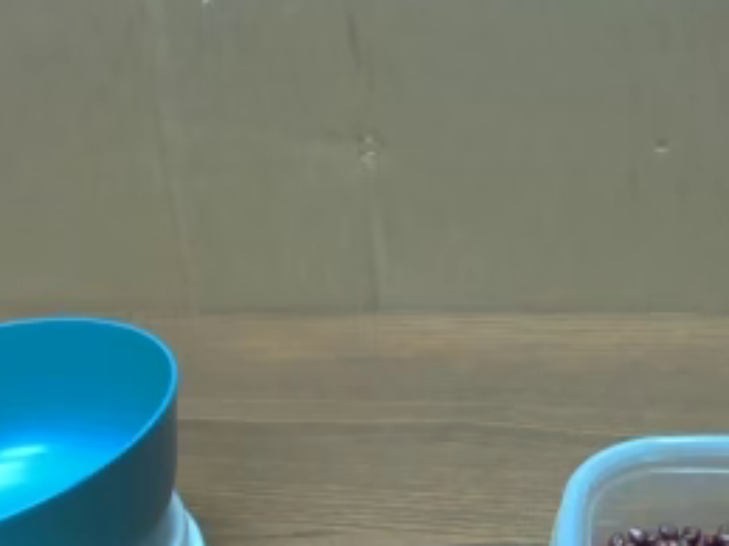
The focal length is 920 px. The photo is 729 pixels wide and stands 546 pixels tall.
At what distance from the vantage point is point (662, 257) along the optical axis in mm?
587

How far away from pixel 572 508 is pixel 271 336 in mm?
357

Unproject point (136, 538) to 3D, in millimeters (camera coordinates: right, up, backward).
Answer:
(-81, -95, -325)

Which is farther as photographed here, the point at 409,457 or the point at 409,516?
the point at 409,457

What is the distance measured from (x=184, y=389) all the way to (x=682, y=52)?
14.35 inches

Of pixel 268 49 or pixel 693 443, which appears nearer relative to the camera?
pixel 693 443

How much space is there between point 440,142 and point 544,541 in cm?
29.3

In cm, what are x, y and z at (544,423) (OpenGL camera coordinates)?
(9.8, -8.2, -48.7)

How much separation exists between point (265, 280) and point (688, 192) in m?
0.298

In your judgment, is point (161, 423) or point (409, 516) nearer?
point (161, 423)

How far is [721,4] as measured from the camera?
1.734 feet

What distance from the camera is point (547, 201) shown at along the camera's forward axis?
59.6 cm

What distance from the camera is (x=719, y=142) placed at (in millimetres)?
554

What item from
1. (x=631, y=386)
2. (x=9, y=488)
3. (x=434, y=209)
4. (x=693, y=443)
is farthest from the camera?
(x=434, y=209)

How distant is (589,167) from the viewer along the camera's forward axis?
58.1 cm

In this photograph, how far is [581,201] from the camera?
59.0 cm

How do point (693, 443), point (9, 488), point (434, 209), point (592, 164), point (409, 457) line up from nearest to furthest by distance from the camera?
point (693, 443)
point (9, 488)
point (409, 457)
point (592, 164)
point (434, 209)

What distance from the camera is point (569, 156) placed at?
1.909 ft

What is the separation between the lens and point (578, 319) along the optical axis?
0.606 meters

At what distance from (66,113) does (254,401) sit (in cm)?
26.5

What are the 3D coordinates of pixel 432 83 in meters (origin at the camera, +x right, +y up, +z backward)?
(0.044, 0.120, -0.590)

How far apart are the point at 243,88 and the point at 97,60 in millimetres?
106

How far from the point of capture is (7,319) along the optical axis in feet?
2.346
